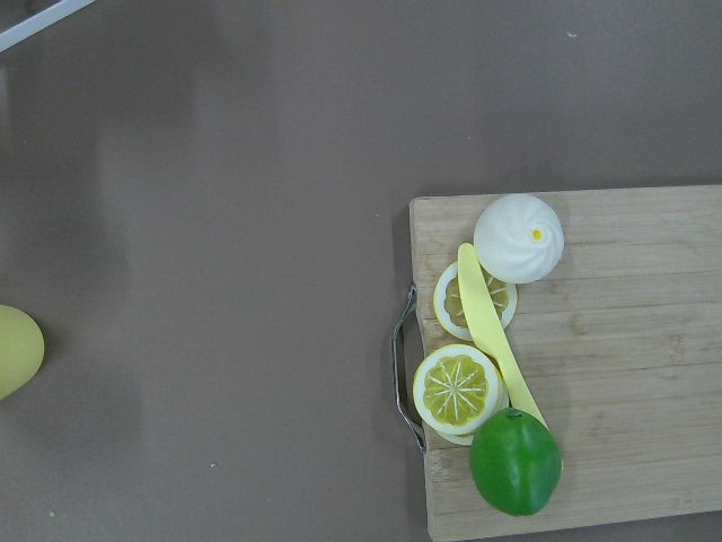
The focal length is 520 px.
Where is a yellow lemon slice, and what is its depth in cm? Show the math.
Pixel: (459, 390)
Edge pixels: (423, 419), (488, 359)
Span in the image = √((488 − 423)² + (419 − 359)²) = 88 px
Actual span ≈ 5.7 cm
Depth = focal length × actual span ÷ span in the image = 520 × 5.7 ÷ 88 = 33.7 cm
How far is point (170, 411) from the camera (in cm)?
35.4
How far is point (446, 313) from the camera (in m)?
0.354
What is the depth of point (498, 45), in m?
0.384
